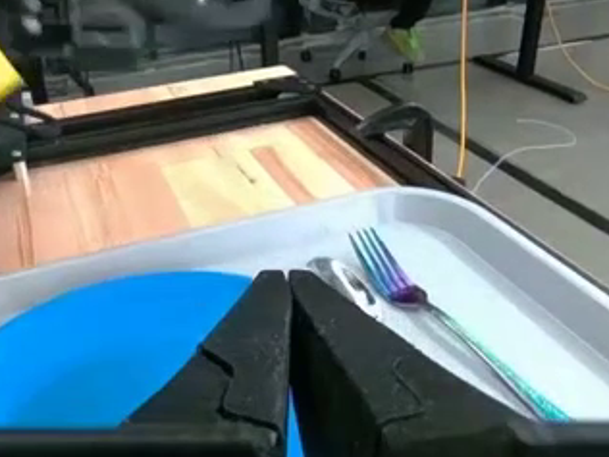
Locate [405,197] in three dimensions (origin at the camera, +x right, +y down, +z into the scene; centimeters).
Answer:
(7.3, -2.4, 48.0)

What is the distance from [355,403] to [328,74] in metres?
3.17

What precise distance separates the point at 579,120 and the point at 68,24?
282.9 centimetres

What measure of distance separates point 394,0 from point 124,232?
2510 millimetres

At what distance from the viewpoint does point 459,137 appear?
2.62 m

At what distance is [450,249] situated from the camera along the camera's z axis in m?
0.46

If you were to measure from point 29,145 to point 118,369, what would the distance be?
1.046 feet

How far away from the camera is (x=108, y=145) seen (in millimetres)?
591

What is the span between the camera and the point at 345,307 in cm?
9.1

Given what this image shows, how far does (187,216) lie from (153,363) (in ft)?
0.55

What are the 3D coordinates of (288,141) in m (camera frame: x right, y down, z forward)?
(-0.017, -0.085, 0.611)

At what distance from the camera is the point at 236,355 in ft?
0.24

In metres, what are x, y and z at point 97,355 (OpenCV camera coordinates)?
(-0.115, 0.070, 0.340)

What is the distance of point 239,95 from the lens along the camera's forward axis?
0.68 m

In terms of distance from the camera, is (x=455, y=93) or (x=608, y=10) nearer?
(x=455, y=93)

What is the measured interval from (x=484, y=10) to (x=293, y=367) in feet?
13.72

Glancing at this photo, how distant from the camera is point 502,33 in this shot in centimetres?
377.8

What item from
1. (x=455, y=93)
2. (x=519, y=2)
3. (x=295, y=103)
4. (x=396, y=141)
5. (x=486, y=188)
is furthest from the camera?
(x=519, y=2)

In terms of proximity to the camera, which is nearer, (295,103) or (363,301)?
(363,301)

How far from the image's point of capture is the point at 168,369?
349 mm

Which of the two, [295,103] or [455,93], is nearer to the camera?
[295,103]

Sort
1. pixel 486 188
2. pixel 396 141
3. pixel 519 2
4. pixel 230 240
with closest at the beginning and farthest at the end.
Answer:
pixel 230 240, pixel 396 141, pixel 486 188, pixel 519 2

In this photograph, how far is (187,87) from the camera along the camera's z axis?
70.9 centimetres
